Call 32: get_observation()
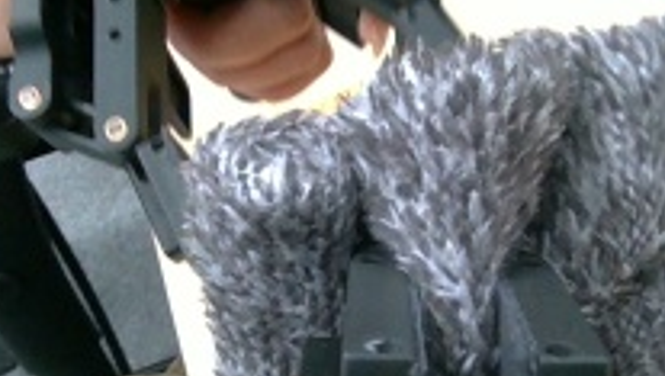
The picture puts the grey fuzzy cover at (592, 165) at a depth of 90 millimetres.
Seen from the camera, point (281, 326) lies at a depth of 89 millimetres.
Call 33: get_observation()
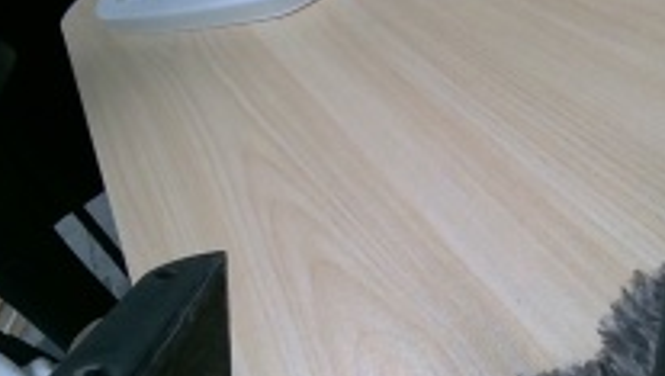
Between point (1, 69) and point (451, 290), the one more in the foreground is point (451, 290).
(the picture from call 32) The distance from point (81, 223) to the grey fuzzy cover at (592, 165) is 1566 millimetres.
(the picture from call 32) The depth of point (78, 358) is 521 millimetres.
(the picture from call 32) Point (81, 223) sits 1545 millimetres from the camera.
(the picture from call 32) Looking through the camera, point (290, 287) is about 87 millimetres away.
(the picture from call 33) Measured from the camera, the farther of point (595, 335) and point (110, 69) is point (110, 69).
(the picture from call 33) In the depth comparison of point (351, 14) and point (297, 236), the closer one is point (297, 236).
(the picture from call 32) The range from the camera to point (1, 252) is 450 millimetres.
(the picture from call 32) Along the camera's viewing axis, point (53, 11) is 167 millimetres out.
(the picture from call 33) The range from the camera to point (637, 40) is 211 millimetres.
